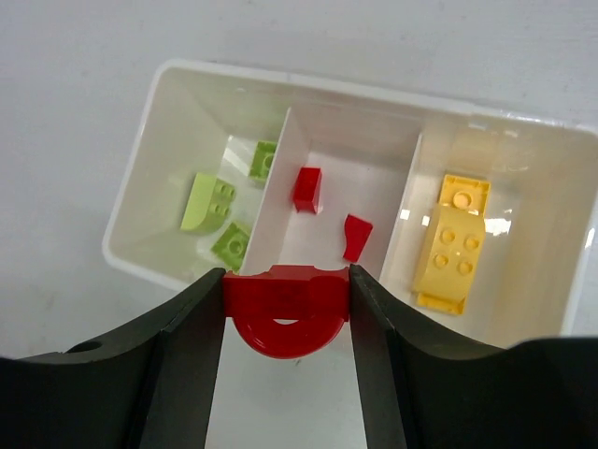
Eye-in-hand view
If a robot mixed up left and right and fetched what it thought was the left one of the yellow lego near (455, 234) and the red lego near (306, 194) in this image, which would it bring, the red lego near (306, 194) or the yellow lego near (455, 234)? The yellow lego.
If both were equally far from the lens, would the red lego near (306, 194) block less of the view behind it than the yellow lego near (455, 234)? Yes.
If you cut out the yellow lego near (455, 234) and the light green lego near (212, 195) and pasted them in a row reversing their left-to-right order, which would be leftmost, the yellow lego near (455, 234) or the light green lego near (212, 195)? The yellow lego.
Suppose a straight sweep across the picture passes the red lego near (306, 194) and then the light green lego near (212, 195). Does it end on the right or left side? Left.
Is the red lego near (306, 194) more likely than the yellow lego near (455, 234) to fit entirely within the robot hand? Yes.
